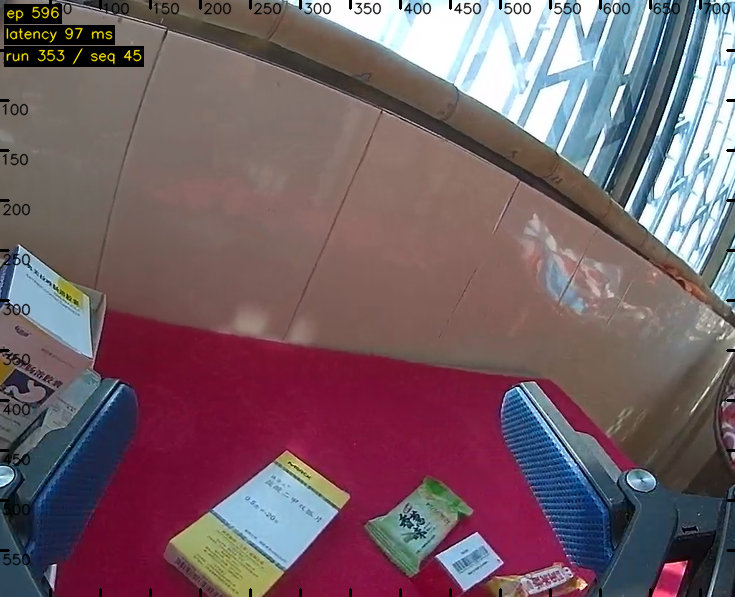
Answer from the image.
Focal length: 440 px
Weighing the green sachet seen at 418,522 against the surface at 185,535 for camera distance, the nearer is the surface at 185,535.
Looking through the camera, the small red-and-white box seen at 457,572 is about 0.24 meters away.
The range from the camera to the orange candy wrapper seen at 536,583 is 0.26 meters.
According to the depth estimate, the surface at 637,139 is 0.68 meters from the camera.
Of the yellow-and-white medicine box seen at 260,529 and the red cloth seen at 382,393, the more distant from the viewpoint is the red cloth.
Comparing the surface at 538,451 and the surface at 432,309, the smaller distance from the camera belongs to the surface at 538,451.
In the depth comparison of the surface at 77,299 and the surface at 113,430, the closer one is the surface at 113,430.
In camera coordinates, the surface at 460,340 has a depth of 0.57 meters.
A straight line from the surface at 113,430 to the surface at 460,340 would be 0.51 meters long.
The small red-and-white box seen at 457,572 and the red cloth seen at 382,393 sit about 0.23 meters from each other.
